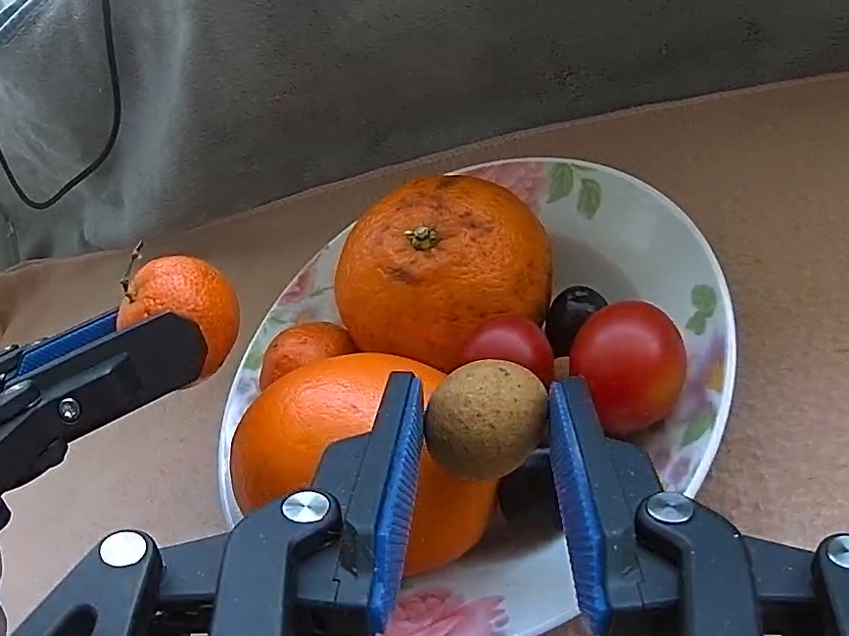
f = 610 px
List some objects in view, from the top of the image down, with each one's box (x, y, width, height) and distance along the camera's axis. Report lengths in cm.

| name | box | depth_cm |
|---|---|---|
| large orange | [335, 175, 217, 197] | 17.5 |
| dark purple grape | [544, 285, 63, 72] | 18.2 |
| red cherry tomato | [570, 300, 116, 135] | 14.1 |
| red cherry tomato | [463, 315, 91, 71] | 15.7 |
| large orange | [231, 353, 265, 222] | 13.9 |
| dark purple grape | [497, 449, 64, 82] | 14.7 |

